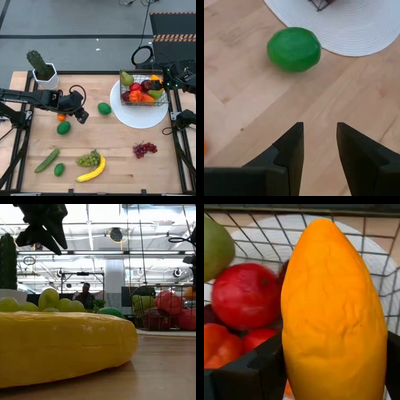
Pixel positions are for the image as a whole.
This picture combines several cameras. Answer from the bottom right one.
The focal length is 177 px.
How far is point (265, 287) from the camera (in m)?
0.175
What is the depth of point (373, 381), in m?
0.074
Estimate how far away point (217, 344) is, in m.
0.151
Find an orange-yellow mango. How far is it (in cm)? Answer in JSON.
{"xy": [329, 313], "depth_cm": 7.0}
